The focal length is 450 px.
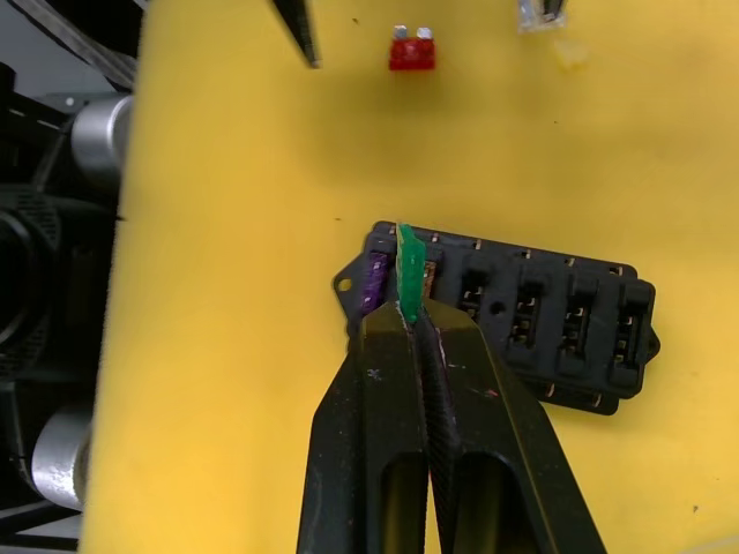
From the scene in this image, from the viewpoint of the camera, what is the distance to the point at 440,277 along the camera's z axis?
140 mm

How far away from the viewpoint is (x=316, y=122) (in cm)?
17.6

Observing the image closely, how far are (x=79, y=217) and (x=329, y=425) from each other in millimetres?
291

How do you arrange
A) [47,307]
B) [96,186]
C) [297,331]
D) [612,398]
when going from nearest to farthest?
[612,398] < [297,331] < [47,307] < [96,186]

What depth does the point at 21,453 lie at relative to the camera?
0.899 feet

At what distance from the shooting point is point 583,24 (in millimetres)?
170

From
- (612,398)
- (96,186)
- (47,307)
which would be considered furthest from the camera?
(96,186)

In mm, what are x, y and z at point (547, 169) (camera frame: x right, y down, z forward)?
(63, -38, 163)

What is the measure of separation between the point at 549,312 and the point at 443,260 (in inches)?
1.36

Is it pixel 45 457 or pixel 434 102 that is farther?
pixel 45 457

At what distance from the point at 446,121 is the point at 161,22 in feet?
0.426

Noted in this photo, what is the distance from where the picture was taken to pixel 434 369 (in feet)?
0.233

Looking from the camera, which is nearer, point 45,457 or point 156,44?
point 156,44

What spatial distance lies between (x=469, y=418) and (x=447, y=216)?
0.367ft

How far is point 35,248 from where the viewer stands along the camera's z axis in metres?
0.255

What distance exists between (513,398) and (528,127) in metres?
0.129

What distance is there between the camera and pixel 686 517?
5.52 inches

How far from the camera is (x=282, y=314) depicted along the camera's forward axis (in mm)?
165

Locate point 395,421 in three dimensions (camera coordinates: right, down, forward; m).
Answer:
(0.003, 0.020, 0.061)

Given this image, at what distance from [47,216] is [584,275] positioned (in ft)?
0.954

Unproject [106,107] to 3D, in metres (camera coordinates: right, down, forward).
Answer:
(-0.193, -0.121, 0.323)

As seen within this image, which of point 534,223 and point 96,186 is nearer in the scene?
point 534,223

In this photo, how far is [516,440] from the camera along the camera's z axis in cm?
6.0
